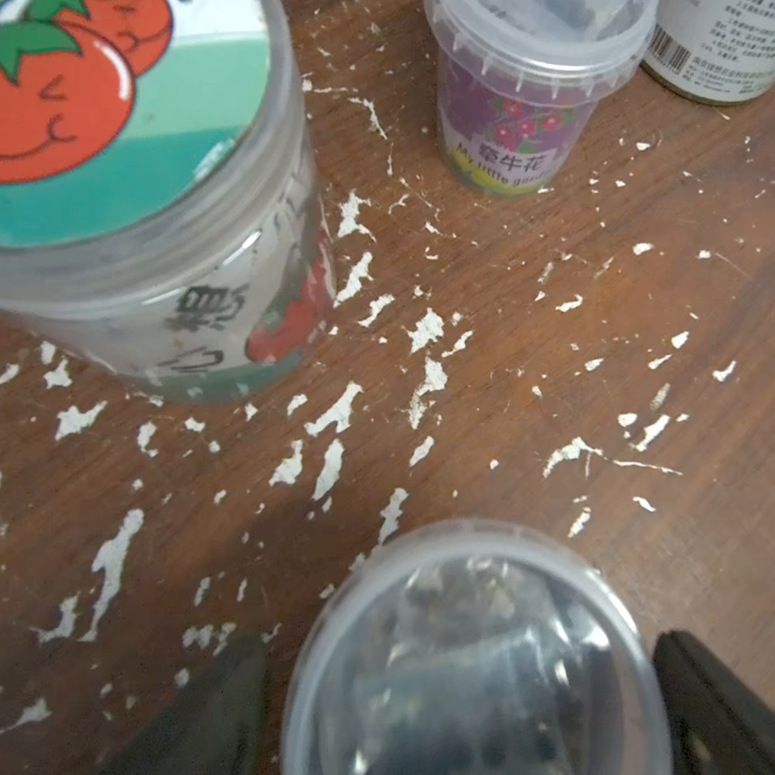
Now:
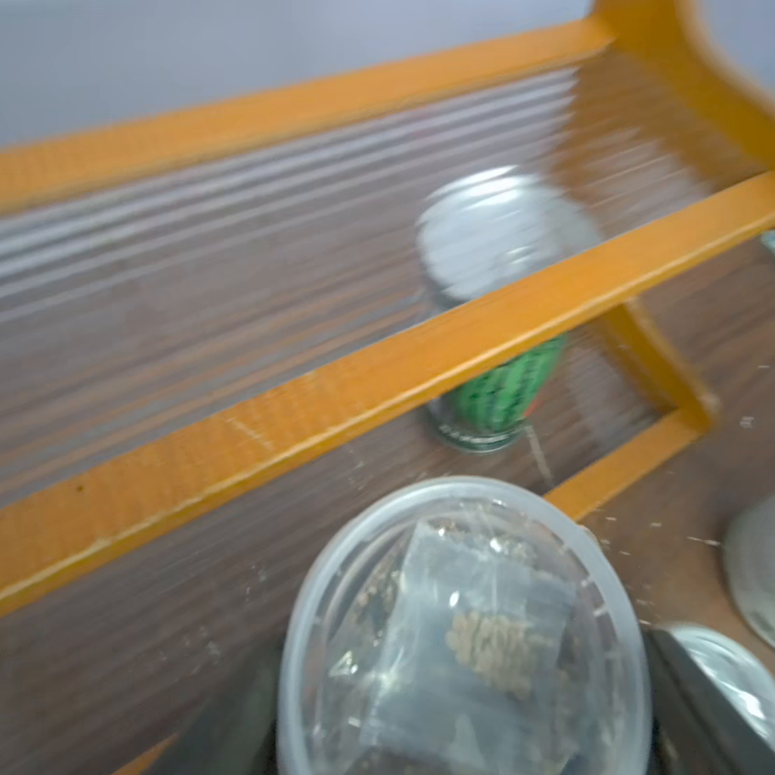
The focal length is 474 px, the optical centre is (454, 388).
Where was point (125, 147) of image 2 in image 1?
out of view
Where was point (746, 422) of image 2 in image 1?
out of view
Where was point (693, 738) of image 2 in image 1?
on the gripper
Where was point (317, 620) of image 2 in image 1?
moved
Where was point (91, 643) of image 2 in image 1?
out of view
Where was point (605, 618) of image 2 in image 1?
moved
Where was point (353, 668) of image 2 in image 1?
moved
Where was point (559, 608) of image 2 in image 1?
moved
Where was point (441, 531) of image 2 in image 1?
moved
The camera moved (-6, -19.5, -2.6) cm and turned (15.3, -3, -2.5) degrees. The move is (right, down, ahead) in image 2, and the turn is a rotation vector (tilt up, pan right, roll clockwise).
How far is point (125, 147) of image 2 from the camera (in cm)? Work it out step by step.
In image 1: out of view, so can't triangulate
Depth by eye ≈ 16.9 cm
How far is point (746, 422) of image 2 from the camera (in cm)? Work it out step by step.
In image 1: out of view, so can't triangulate
Depth by eye ≈ 32.9 cm
